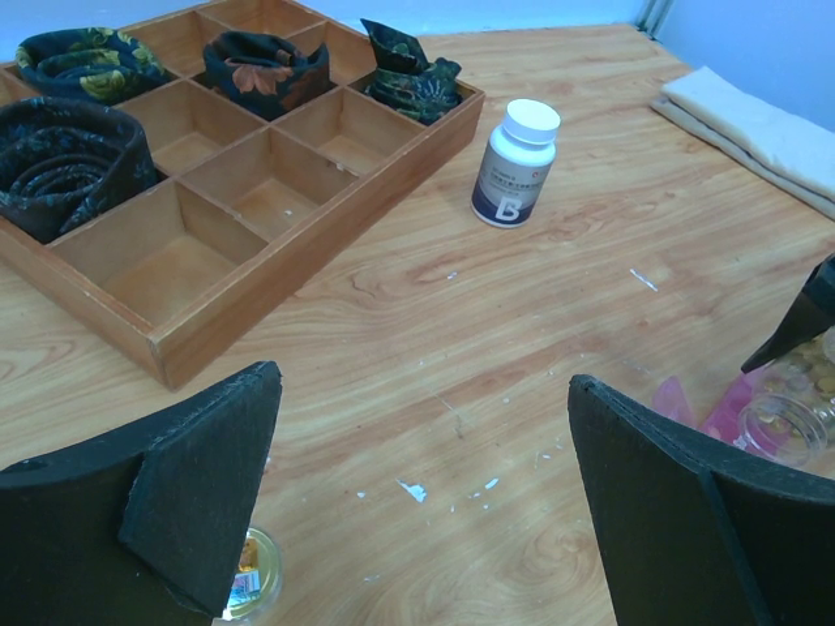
- Is the tool tip closer to the jar at (787, 423) or the white-capped bottle at (519, 153)?
- the jar
- What is the Euclidean distance from the gripper fingertips to the wooden tray at (258, 201)?
- 27.6 cm
